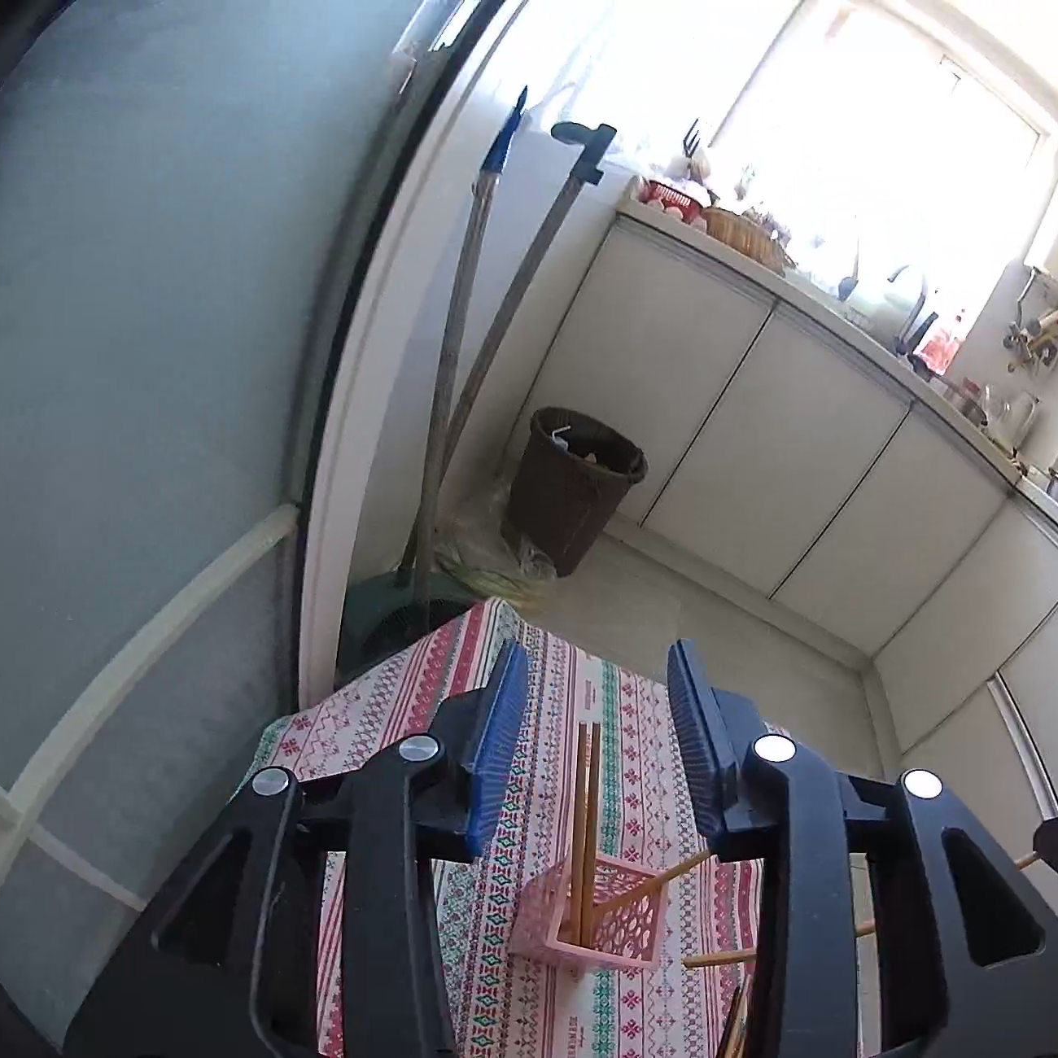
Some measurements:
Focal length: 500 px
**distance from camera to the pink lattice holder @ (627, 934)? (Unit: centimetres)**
It's about 26.9 cm away.

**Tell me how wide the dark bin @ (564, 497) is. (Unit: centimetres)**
Around 21.2 cm, I'd say.

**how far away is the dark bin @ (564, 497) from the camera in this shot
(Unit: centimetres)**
97.1 cm from the camera.

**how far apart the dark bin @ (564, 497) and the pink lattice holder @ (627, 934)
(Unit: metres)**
They're about 0.789 m apart.

